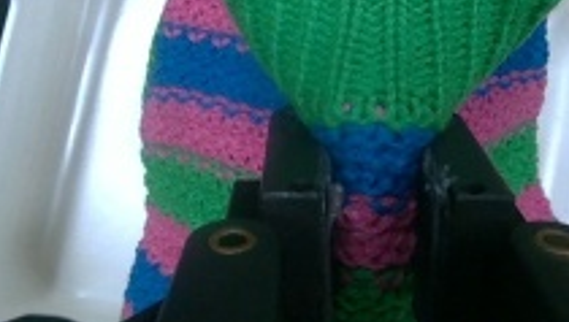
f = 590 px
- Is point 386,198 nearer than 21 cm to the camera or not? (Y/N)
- Y
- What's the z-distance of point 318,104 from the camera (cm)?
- About 9.1 cm
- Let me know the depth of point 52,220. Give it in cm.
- About 27.0 cm
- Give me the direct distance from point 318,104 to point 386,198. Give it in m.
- About 0.018 m
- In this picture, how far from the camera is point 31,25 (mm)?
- About 229 mm
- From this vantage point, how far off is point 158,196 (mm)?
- About 138 mm
